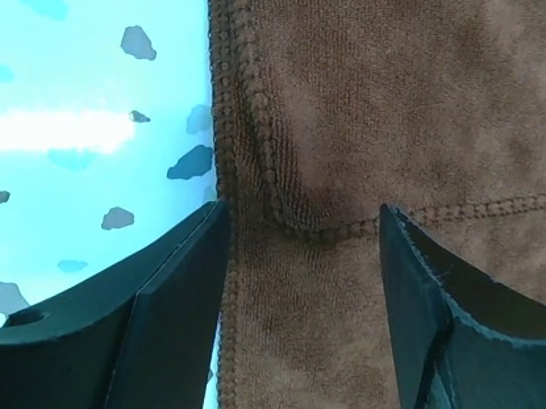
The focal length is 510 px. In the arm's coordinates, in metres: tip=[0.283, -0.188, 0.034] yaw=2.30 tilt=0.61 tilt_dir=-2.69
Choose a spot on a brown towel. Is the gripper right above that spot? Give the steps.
Brown towel: at (478, 7)
Going straight down, the gripper lands at: (293, 190)
Offset right in the image ≈ 0.058 m
Offset up in the image ≈ 0.058 m
Image right, in the arm's axes = (cos(yaw), sin(yaw)) = (cos(2.30), sin(2.30)) = (-0.666, 0.746)
Image up, in the arm's axes = (-sin(yaw), cos(yaw)) = (-0.746, -0.666)
Move = offset right · image right + offset up · image up = 0.058 · (-0.666, 0.746) + 0.058 · (-0.746, -0.666) = (-0.082, 0.005) m
New position = tip + move = (0.283, -0.188) + (-0.082, 0.005) = (0.201, -0.183) m
Distance to move = √((-0.082)² + 0.005²) = 0.082 m
Lined up (within 0.02 m)? 0.082 ≥ 0.02, so no
